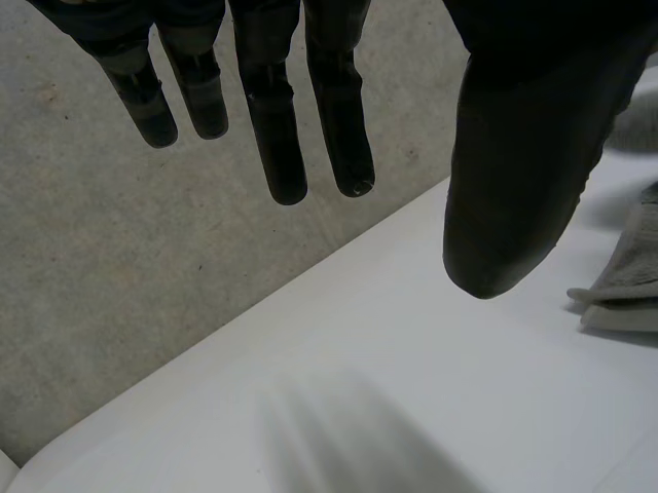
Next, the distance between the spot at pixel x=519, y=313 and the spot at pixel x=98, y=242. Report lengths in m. 0.562 m
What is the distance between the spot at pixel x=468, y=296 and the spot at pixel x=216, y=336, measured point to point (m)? 0.415 m
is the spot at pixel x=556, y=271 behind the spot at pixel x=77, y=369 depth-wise no
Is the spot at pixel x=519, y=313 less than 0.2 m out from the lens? no
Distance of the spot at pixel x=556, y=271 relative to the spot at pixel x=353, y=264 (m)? 0.315 m
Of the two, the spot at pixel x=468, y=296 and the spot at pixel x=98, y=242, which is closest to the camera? the spot at pixel x=468, y=296
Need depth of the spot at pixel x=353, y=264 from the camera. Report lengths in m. 0.589 m
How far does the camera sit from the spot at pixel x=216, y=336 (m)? 0.620 m
